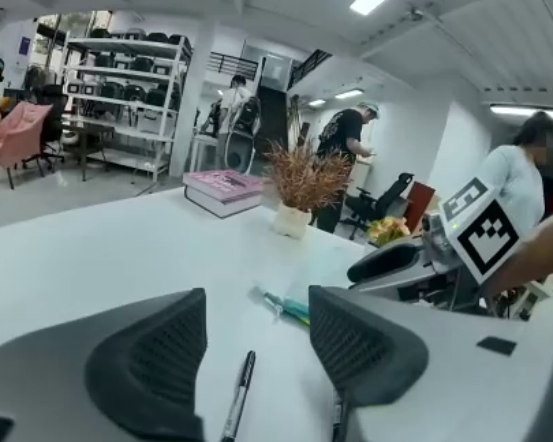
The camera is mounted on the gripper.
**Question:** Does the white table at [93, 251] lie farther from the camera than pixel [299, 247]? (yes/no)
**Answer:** No.

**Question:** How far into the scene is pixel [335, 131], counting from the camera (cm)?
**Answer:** About 153.6 cm.

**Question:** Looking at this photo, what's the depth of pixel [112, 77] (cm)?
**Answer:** About 189.2 cm.

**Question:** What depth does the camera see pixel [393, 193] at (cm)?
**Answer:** About 254.2 cm.

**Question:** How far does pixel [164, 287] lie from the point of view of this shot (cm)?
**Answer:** About 27.4 cm.

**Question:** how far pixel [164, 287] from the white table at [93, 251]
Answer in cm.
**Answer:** About 14.1 cm.

